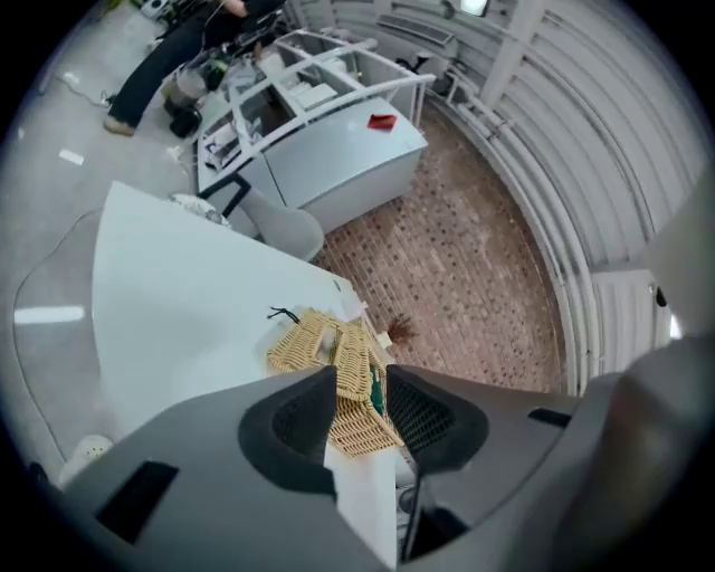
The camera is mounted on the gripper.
From the lens, the surface at (235, 330) is about 0.16 meters away.
From the lens, the surface at (254, 286) is about 0.23 meters away.
From the lens, the surface at (459, 246) is about 1.29 meters away.
From the lens, the surface at (423, 215) is about 1.33 meters away.
From the lens, the surface at (373, 250) is about 1.36 meters away.
From the lens, the surface at (401, 244) is about 1.34 meters away.
